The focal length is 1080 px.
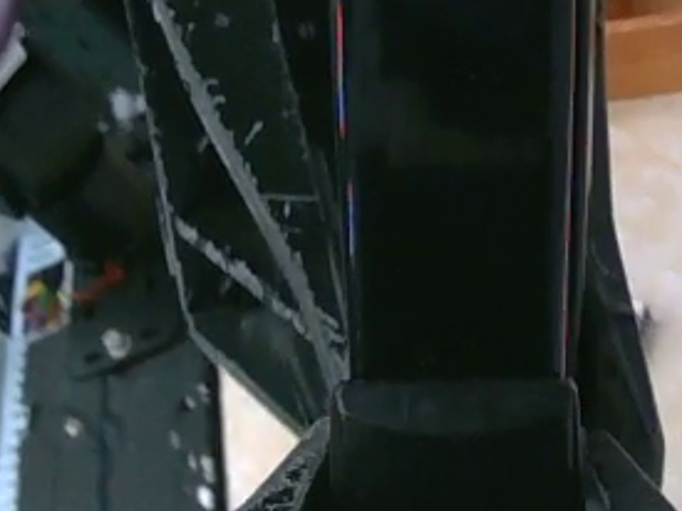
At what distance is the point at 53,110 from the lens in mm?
572

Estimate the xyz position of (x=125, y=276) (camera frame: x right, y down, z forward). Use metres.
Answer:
(-0.119, 0.013, 0.632)

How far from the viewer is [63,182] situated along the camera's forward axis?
599 millimetres

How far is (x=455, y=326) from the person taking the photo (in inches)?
4.54

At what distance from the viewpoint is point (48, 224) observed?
625 millimetres

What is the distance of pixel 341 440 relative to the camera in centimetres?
11.5

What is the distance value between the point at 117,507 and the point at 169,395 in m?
0.063

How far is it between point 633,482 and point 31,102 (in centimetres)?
49.3

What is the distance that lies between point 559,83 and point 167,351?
0.503 metres

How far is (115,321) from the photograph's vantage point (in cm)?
61.7

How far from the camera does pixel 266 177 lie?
6.60 inches

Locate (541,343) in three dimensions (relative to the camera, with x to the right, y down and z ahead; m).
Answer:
(0.022, 0.010, 0.115)

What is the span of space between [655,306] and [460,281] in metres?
0.377

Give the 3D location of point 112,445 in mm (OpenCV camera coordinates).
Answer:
(-115, 99, 575)

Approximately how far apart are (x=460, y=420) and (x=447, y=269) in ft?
0.053

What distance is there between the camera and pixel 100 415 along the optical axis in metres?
0.588

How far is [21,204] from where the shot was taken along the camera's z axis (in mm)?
603
